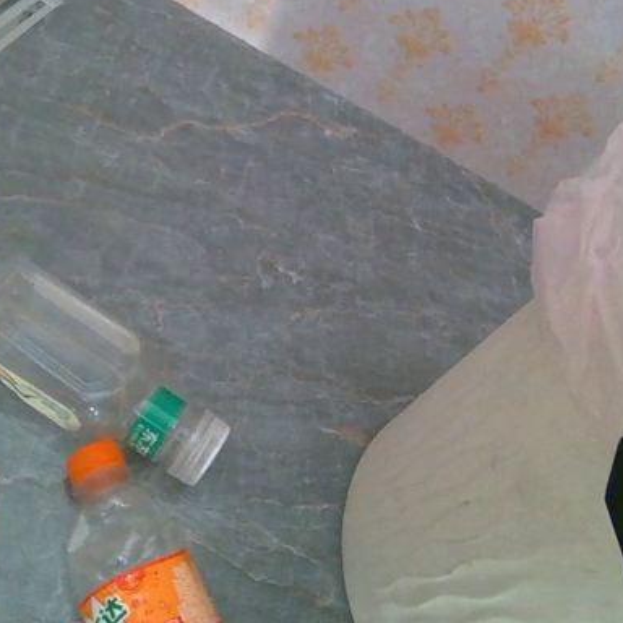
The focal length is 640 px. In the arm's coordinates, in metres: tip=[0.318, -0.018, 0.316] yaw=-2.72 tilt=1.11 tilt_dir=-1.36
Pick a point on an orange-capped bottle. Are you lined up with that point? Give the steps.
Orange-capped bottle: at (133, 567)
Where the gripper would land if it went straight down: (78, 622)
Offset right in the picture ≈ 0.017 m
Offset up in the picture ≈ 0.021 m
Picture right, in the arm's axes = (cos(yaw), sin(yaw)) = (cos(-2.72), sin(-2.72)) = (-0.912, -0.409)
Picture up, in the arm's axes = (-sin(yaw), cos(yaw)) = (0.409, -0.912)
Move = offset right * picture right + offset up * picture up = 0.017 * (-0.912, -0.409) + 0.021 * (0.409, -0.912) = (-0.007, -0.026) m
Target = tip + move = (0.318, -0.018) + (-0.007, -0.026) = (0.311, -0.044) m
Length of the move = sqrt((-0.007)^2 + (-0.026)^2) = 0.027 m
Lined up (within 0.02 m)? 0.027 >= 0.02, so no
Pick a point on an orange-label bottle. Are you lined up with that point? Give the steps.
Orange-label bottle: at (161, 591)
Where the gripper would land if it went straight down: (78, 622)
Offset right in the picture ≈ 0.031 m
Offset up in the picture ≈ 0.010 m
Picture right, in the arm's axes = (cos(yaw), sin(yaw)) = (cos(-2.72), sin(-2.72)) = (-0.912, -0.409)
Picture up, in the arm's axes = (-sin(yaw), cos(yaw)) = (0.409, -0.912)
Move = offset right * picture right + offset up * picture up = 0.031 * (-0.912, -0.409) + 0.010 * (0.409, -0.912) = (-0.024, -0.022) m
Target = tip + move = (0.318, -0.018) + (-0.024, -0.022) = (0.294, -0.040) m
Length of the move = sqrt((-0.024)^2 + (-0.022)^2) = 0.033 m
Lined up (within 0.02 m)? 0.033 >= 0.02, so no
